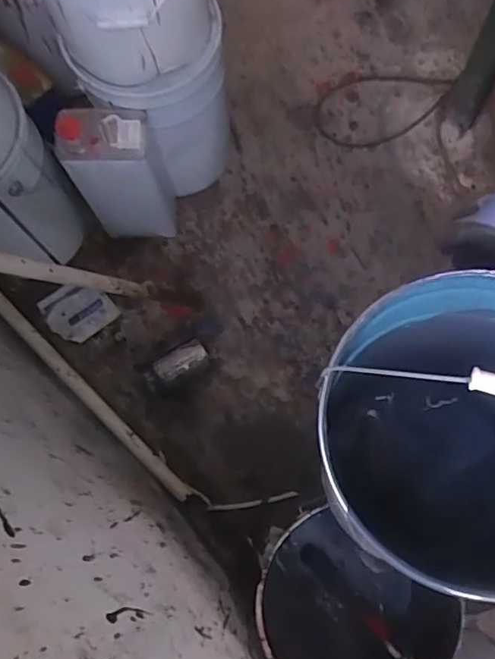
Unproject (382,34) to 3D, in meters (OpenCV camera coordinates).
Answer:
(0.349, -0.754, 1.478)

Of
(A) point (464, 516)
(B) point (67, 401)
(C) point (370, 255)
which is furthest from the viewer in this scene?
(C) point (370, 255)

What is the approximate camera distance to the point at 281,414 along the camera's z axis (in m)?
1.203

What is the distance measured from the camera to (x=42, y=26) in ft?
4.126

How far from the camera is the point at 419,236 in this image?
1322 millimetres

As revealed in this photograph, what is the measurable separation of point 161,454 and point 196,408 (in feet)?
0.414

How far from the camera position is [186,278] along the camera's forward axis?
1303 mm

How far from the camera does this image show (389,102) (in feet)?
4.597

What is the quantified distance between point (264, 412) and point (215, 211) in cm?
49.7

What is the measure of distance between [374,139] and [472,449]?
0.861 m

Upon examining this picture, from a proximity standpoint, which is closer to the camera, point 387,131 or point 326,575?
point 326,575

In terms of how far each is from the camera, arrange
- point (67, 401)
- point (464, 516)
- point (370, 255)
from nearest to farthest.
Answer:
point (464, 516) < point (67, 401) < point (370, 255)

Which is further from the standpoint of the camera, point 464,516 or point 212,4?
point 212,4

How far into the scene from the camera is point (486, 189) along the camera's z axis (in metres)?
1.384

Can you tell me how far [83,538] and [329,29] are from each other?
4.585ft

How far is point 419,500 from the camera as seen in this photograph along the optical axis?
2.534 ft

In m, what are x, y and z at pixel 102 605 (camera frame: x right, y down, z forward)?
(-0.135, 0.258, 0.522)

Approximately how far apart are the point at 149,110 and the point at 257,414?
632 mm

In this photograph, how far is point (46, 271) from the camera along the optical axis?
769 millimetres

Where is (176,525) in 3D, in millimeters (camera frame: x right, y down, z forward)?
(-131, 367, 1039)

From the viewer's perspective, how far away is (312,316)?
4.172ft

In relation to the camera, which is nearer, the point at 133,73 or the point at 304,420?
the point at 133,73

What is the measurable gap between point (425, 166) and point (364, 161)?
5.73 inches
